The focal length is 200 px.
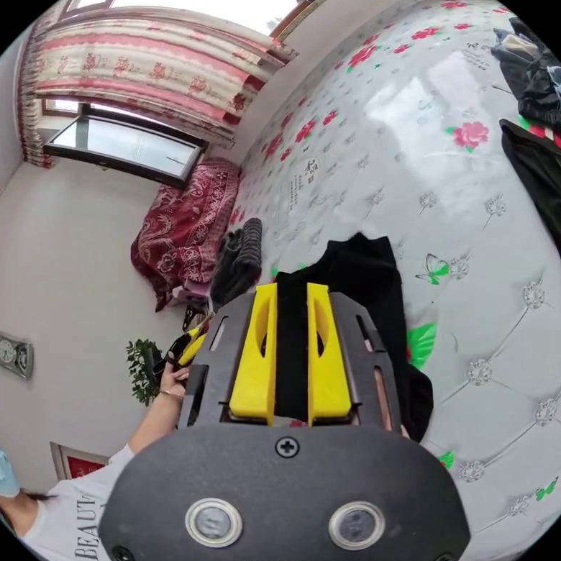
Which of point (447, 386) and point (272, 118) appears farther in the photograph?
point (272, 118)

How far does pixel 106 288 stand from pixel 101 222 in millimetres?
743

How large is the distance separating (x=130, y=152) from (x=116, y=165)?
268mm

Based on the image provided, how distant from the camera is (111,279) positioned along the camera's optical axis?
1.572m

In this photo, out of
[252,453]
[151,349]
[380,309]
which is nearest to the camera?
[252,453]

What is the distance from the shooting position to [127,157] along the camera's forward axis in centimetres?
145.9

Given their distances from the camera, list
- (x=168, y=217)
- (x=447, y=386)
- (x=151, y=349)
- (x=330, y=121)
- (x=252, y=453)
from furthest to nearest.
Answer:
(x=168, y=217) → (x=151, y=349) → (x=330, y=121) → (x=447, y=386) → (x=252, y=453)

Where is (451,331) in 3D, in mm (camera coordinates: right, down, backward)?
(300, 83, -274)

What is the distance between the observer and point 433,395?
10.17 inches

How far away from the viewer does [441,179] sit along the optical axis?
0.343 metres

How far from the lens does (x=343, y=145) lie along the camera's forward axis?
68.3 cm

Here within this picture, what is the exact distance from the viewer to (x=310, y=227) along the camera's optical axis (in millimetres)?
722

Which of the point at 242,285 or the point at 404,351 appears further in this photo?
the point at 242,285

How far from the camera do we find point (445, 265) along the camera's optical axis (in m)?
0.313

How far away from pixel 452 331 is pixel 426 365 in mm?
76

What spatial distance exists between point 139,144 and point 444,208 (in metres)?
2.578

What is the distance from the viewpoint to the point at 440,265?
0.321m

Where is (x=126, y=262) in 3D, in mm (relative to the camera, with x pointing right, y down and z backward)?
(-1558, -209, -1706)

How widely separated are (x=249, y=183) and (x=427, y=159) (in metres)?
1.425

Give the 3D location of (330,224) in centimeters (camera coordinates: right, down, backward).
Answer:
(16.2, -18.3, -63.3)

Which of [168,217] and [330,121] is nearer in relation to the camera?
[330,121]

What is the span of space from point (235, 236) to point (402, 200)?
32.42 inches

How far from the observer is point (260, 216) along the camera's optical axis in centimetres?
117.3
